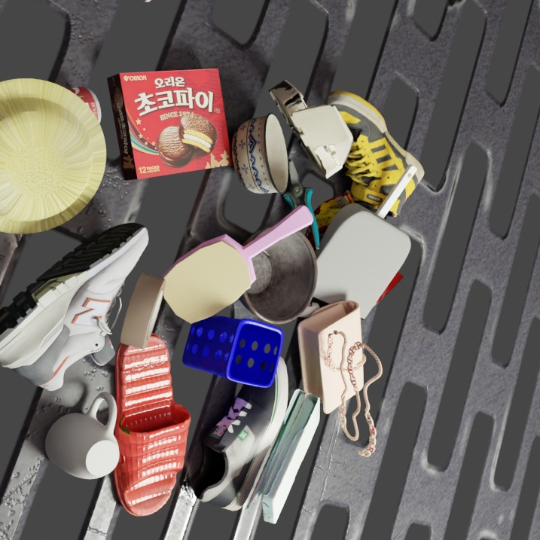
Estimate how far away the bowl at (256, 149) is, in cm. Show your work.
Edge pixels: (260, 116), (260, 193)
Real size across the view ~ 11.1 cm
Size in pixels = 193 - 116 = 77 px
Focal length ~ 690 px
Depth = focal length * real size / size in pixels = 690 * 11.1 / 77 = 99.5 cm
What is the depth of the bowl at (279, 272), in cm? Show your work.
Edge pixels: (287, 236), (286, 323)
Real size across the view ~ 13.0 cm
Size in pixels = sqrt((287 - 286)**2 + (323 - 236)**2) = 87 px
Depth = focal length * real size / size in pixels = 690 * 13.0 / 87 = 103.1 cm
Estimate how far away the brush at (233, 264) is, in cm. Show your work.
Edge pixels: (169, 306), (308, 209)
Real size across the view ~ 22.8 cm
Size in pixels = sqrt((308 - 169)**2 + (306 - 209)**2) = 169 px
Depth = focal length * real size / size in pixels = 690 * 22.8 / 169 = 93.1 cm
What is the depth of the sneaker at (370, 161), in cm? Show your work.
Edge pixels: (328, 98), (408, 198)
Real size across the view ~ 21.1 cm
Size in pixels = sqrt((408 - 328)**2 + (198 - 98)**2) = 128 px
Depth = focal length * real size / size in pixels = 690 * 21.1 / 128 = 113.7 cm
